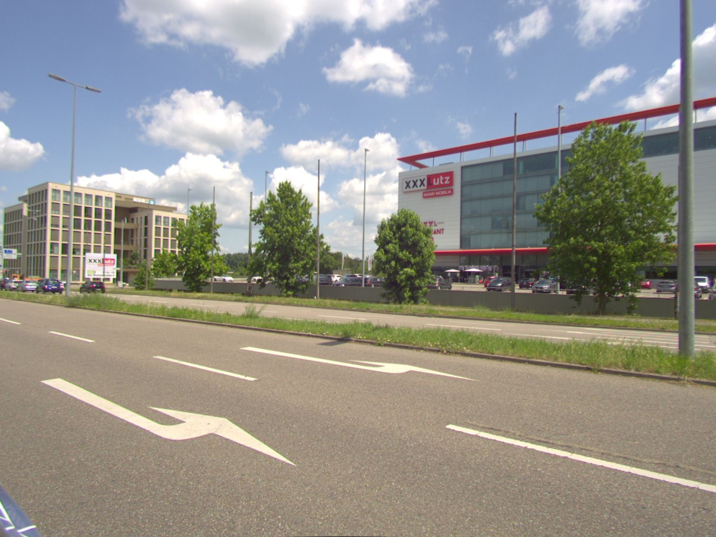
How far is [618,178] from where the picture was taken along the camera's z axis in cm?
2327

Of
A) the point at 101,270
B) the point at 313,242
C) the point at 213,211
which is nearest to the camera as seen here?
the point at 313,242

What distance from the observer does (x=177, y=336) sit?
10.9 metres

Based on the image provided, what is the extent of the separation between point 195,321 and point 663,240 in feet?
72.1

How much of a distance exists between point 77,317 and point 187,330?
23.8 feet

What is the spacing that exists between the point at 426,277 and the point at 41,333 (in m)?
23.4

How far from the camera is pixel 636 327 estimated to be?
17.9 metres

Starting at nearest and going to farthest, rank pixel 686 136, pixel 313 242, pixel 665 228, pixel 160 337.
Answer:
1. pixel 686 136
2. pixel 160 337
3. pixel 665 228
4. pixel 313 242

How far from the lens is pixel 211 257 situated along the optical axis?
51.8 metres

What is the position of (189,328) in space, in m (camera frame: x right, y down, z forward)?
(-4.79, 1.66, 12.53)

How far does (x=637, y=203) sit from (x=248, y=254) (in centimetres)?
3131

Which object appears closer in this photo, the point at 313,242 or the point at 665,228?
the point at 665,228

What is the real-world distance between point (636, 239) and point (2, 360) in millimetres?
24219

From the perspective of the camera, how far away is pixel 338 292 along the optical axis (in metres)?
43.7

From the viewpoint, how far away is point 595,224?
82.6ft

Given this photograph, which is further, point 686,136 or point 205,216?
point 205,216

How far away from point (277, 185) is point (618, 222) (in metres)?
28.0

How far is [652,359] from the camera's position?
6.60 metres

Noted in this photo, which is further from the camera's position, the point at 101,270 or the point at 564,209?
the point at 101,270

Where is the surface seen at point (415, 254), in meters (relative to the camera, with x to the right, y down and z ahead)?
(3.99, -0.96, 31.30)

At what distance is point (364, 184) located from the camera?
42710 mm

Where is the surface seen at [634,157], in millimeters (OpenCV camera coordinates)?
(14430, -5650, 23739)

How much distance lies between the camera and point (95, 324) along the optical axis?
13.9 m
